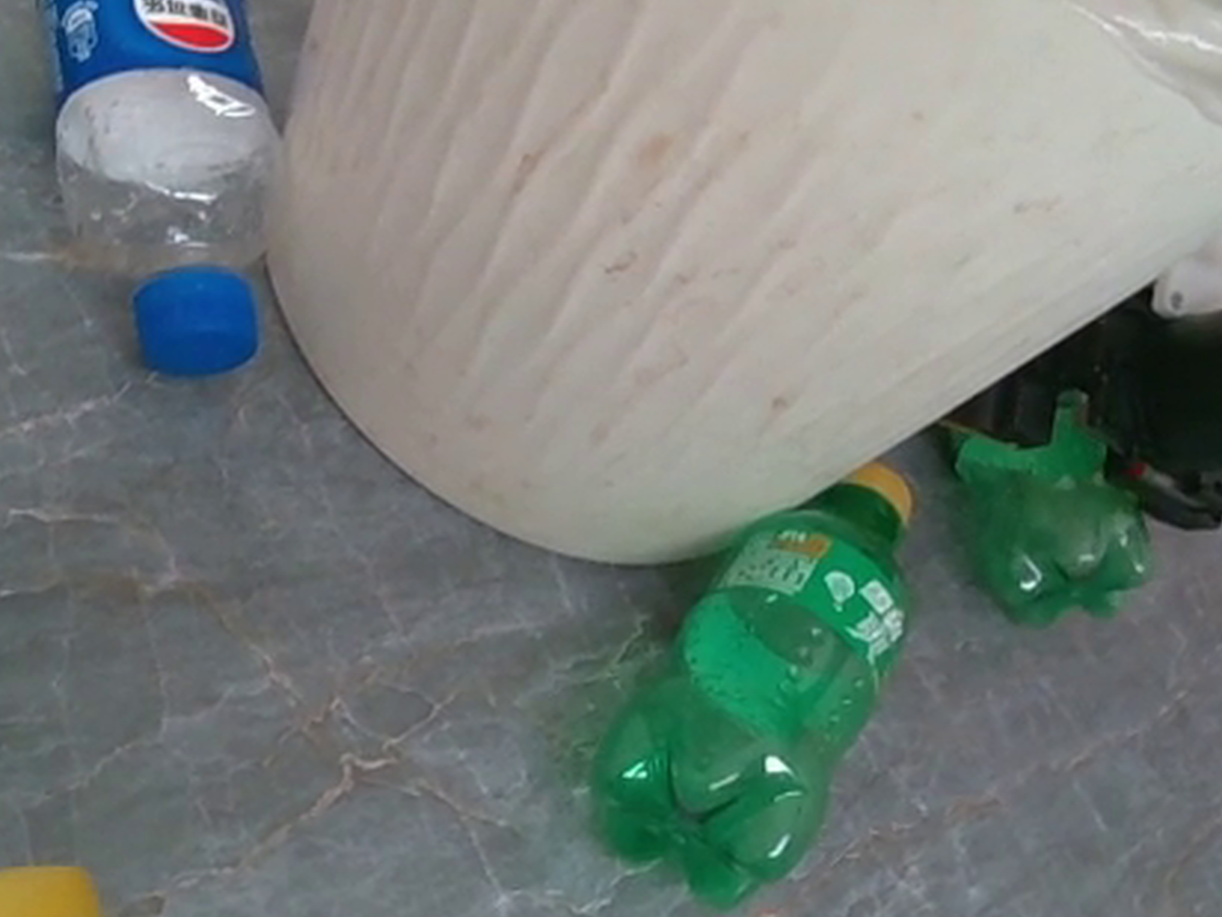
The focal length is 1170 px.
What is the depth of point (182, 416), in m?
0.321
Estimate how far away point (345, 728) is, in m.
0.303
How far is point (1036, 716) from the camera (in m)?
0.445
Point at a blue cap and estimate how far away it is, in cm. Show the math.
Location: (197, 316)
Edges: (137, 321), (256, 321)
Size in pixels = 256 - 137 = 119 px
Real size ~ 3.0 cm
Depth = focal length * real size / size in pixels = 1170 * 3.0 / 119 = 29.5 cm
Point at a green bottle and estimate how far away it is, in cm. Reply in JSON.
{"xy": [716, 761], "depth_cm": 29.2}
